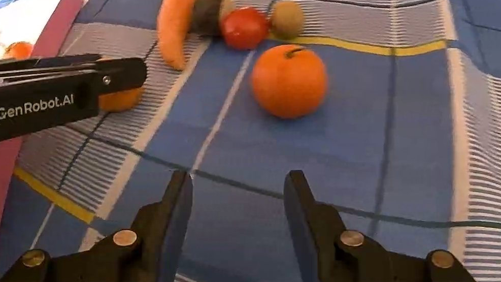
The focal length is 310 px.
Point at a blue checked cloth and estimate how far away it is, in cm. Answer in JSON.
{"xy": [482, 122], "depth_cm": 13.4}
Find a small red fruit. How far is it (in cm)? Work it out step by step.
Pixel: (245, 28)
Edges: (227, 45), (260, 12)
Apparent span = √((260 − 227)² + (45 − 12)²) = 47 px
Real span ≈ 3.1 cm
Distance = focal length × real span / apparent span = 310 × 3.1 / 47 = 20.4 cm
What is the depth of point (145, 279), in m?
0.07
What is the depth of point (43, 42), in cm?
23.2
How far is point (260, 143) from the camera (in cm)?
16.4
